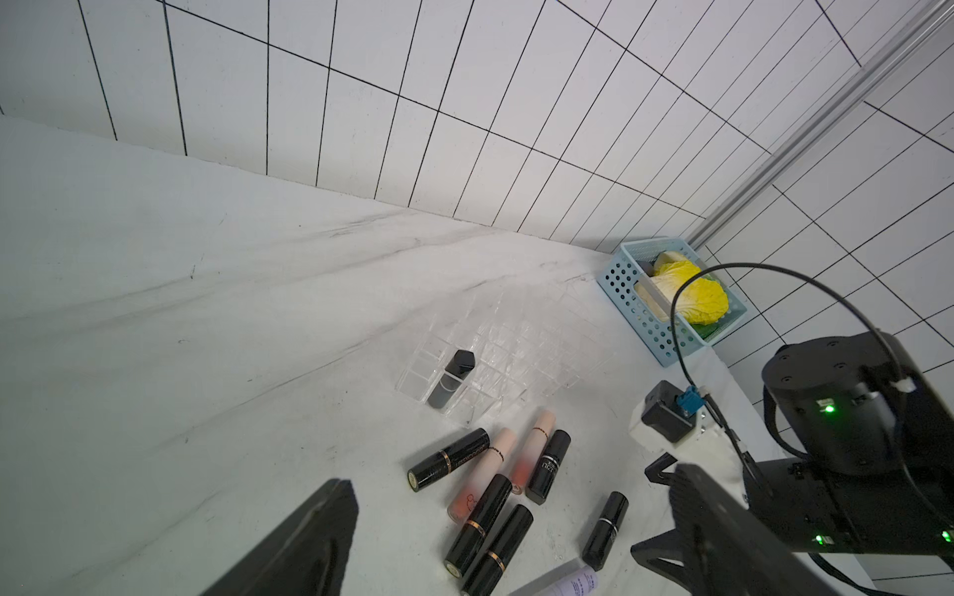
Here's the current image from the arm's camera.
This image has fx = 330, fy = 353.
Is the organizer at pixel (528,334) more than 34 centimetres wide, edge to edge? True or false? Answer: false
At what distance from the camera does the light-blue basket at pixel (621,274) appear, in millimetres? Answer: Around 578 millimetres.
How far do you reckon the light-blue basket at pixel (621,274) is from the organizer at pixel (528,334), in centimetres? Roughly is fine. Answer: It comes to 23 centimetres.
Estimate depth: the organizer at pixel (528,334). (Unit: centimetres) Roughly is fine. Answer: It's roughly 46 centimetres from the lens.
